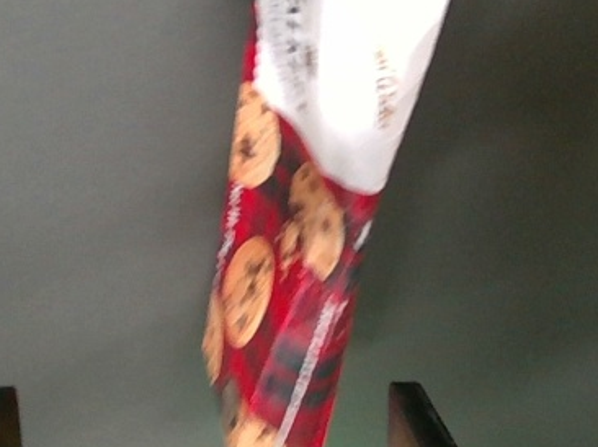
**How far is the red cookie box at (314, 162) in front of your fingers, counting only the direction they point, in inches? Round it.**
3 in

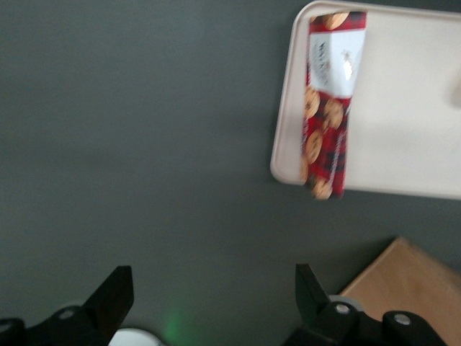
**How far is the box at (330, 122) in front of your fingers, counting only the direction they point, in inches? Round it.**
9 in

